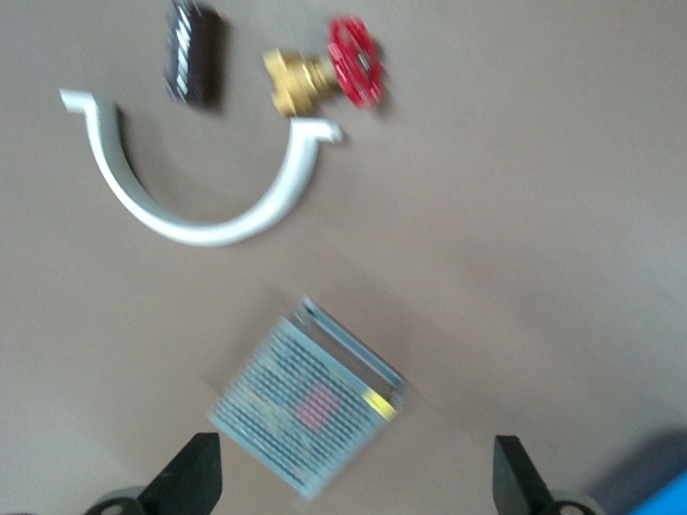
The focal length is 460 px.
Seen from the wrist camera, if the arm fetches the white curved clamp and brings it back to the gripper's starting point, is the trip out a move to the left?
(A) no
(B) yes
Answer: B
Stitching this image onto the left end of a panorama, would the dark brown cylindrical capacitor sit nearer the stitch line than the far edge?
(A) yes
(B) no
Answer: B
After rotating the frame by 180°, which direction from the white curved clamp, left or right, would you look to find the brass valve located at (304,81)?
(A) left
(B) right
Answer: A
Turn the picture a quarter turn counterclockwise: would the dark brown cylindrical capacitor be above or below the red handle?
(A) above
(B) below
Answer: B
